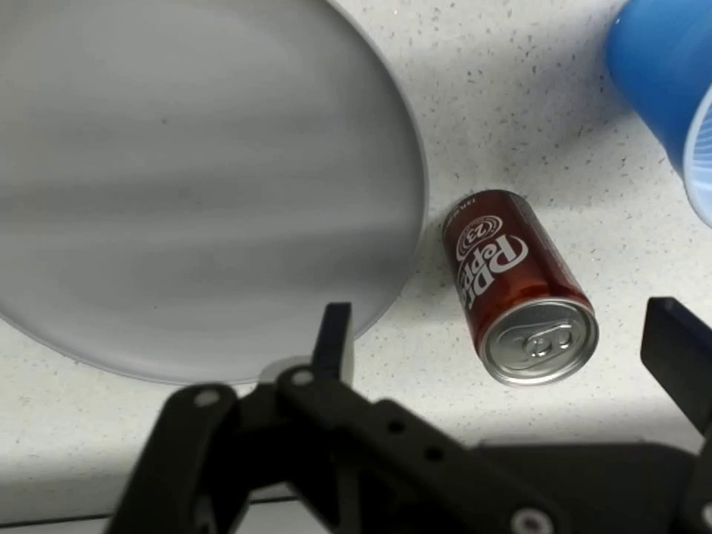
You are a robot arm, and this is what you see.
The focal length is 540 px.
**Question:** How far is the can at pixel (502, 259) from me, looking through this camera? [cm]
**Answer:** 25.1 cm

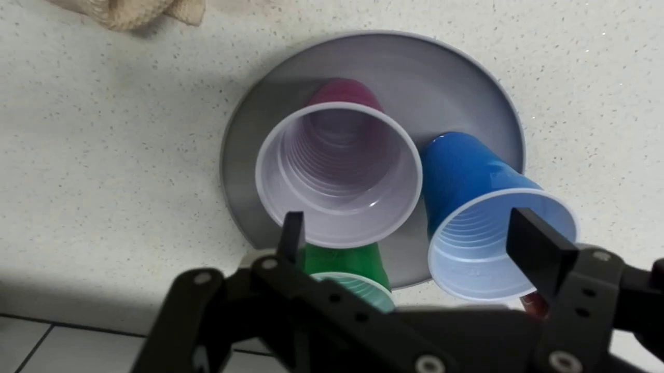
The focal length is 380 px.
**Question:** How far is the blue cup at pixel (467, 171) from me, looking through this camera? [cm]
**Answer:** 25.1 cm

